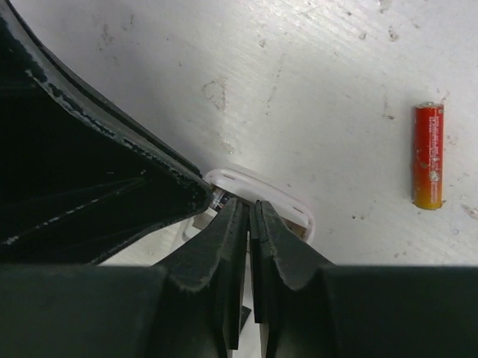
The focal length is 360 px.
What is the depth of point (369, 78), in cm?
14.3
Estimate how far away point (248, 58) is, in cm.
14.7
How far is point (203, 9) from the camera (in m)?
0.144
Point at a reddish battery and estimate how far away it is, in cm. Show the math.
Position in the image: (428, 111)
Endpoints: (427, 209), (428, 102)
Size in pixels = √((428 − 427)² + (209 − 102)²) = 107 px
Physical size ≈ 4.3 cm
Distance from the camera = focal length × physical size / size in pixels = 360 × 4.3 / 107 = 14.5 cm
